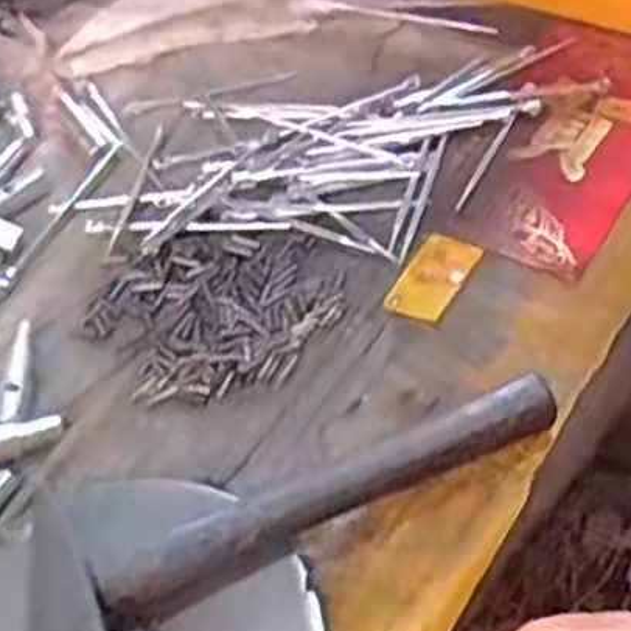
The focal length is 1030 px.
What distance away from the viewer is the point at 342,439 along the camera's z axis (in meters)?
0.37

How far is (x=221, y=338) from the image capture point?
0.41 meters

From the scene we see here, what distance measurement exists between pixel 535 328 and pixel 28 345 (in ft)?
0.64

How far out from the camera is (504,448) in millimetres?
355

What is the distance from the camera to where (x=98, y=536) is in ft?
1.12

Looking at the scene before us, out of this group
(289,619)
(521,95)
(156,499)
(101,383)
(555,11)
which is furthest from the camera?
(555,11)

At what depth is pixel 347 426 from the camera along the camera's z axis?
37.5 centimetres

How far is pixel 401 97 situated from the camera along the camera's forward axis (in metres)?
0.48

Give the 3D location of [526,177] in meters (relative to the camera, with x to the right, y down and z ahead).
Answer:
(0.092, -0.060, 0.444)

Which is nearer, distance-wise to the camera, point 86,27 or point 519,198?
point 519,198

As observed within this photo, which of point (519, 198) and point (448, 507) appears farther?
point (519, 198)

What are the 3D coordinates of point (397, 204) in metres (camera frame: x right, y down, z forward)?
(0.036, -0.048, 0.445)

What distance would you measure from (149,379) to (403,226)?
121 millimetres

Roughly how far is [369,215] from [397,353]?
0.08 meters

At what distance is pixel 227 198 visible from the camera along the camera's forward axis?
0.46 meters

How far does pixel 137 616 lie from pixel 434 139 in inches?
9.68

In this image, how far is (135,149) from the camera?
1.637 feet

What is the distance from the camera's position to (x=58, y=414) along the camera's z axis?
393mm

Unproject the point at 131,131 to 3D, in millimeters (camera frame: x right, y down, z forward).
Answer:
(-87, -89, 506)

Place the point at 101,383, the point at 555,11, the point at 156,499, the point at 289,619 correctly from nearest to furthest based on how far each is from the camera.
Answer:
the point at 289,619
the point at 156,499
the point at 101,383
the point at 555,11

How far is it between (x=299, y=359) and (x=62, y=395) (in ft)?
0.29

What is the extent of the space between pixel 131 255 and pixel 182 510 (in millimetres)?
134

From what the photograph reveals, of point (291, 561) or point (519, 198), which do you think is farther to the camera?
point (519, 198)
